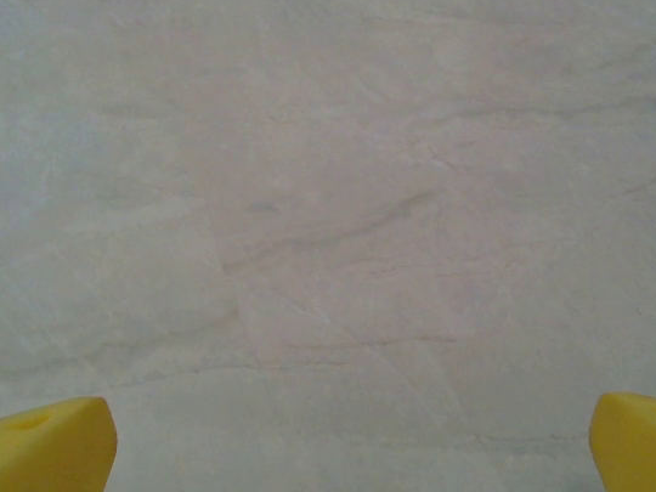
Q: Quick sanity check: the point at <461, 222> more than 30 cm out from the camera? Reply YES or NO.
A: NO.
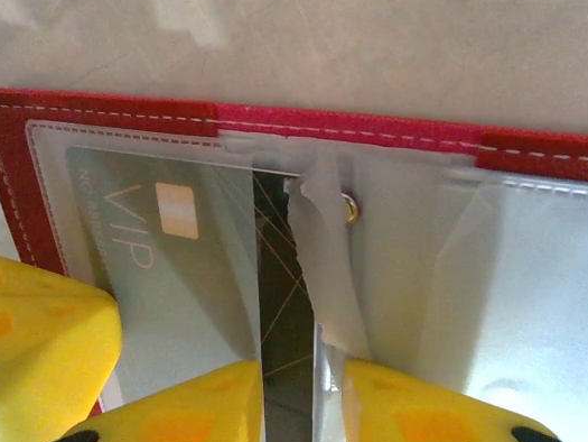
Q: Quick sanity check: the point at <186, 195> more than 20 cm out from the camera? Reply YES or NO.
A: NO.
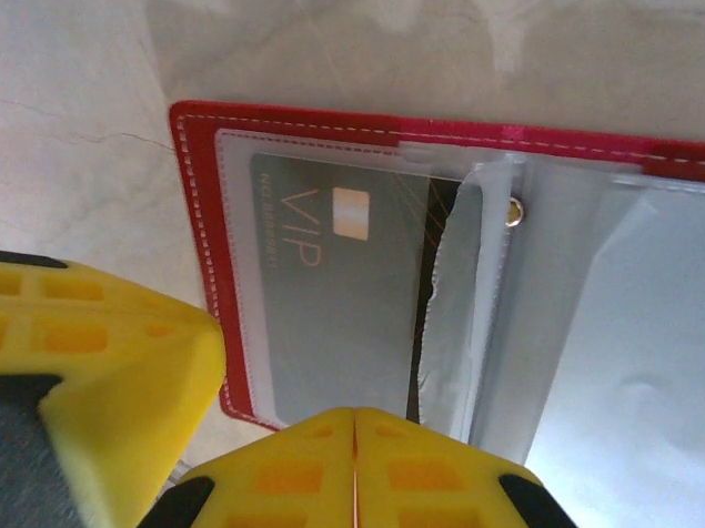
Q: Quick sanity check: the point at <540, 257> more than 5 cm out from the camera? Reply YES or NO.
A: YES.
